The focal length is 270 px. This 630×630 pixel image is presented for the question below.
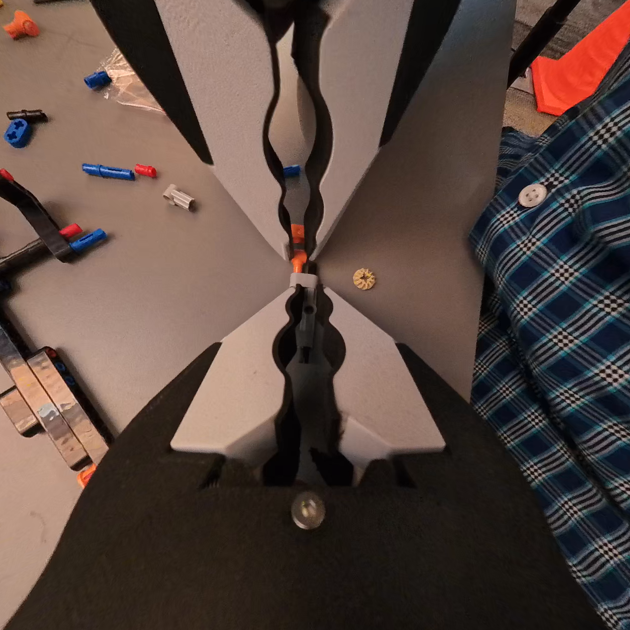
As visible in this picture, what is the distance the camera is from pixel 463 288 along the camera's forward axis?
171mm

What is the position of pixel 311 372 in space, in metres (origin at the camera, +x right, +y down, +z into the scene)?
(-0.002, 0.031, 0.144)

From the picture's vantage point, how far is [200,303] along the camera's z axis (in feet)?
0.470

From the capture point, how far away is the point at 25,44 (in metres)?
0.161

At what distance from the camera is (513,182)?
14.0 centimetres

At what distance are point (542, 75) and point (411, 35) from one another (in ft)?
6.060

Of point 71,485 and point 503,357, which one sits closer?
point 71,485

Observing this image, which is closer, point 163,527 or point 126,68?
point 163,527

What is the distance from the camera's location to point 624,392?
114 mm

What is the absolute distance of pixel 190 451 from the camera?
0.202ft

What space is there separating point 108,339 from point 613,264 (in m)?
0.223

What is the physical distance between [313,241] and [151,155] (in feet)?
0.370

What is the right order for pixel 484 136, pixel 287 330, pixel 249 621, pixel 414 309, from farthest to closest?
pixel 484 136
pixel 414 309
pixel 287 330
pixel 249 621

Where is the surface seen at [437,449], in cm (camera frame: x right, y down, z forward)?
(2.8, 3.1, 6.3)

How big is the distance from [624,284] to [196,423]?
0.533ft

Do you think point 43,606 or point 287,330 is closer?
point 43,606

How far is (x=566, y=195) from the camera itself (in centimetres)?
11.8

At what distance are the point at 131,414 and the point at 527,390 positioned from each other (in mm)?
219

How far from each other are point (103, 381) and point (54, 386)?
17 millimetres

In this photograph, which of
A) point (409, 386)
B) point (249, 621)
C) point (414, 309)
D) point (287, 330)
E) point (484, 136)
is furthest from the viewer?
point (484, 136)

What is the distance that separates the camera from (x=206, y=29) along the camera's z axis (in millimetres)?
67

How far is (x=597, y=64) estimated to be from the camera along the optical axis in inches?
44.85

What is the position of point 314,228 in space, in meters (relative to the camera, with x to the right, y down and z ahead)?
(0.000, -0.039, 0.125)
